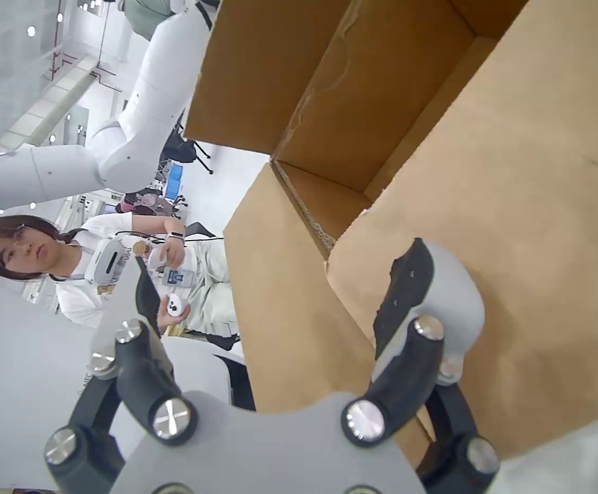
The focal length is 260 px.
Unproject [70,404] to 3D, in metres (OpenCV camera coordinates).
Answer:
(-0.270, 0.188, 0.263)

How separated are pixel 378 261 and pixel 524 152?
7.6 centimetres

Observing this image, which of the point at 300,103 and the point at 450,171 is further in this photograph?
the point at 300,103

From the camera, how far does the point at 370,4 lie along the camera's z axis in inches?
8.72

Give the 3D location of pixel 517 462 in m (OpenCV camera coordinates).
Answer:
(0.078, 0.076, 0.085)

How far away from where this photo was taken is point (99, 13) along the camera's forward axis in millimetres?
4263

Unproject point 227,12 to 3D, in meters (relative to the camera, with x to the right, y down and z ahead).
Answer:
(-0.060, -0.199, 0.197)

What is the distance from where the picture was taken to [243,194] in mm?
2260

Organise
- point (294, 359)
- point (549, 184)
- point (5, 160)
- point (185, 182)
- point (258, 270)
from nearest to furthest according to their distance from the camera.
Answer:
point (549, 184), point (294, 359), point (258, 270), point (5, 160), point (185, 182)

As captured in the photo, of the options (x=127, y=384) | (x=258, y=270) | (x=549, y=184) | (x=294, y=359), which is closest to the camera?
(x=127, y=384)

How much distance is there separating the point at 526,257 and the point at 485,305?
0.074ft

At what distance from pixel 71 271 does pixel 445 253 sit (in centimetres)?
97.4

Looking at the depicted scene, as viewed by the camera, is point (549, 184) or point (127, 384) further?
point (549, 184)

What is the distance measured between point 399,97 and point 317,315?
27.5 centimetres

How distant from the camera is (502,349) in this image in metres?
0.09

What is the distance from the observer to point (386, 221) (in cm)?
14.0

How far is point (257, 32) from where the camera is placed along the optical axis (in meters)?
0.21

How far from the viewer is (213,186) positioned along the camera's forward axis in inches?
115.43

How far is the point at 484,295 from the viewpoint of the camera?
0.330 ft

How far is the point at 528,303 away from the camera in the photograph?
90 millimetres

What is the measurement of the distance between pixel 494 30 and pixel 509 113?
240mm

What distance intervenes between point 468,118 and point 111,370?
0.17 m

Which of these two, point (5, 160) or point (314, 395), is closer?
point (314, 395)
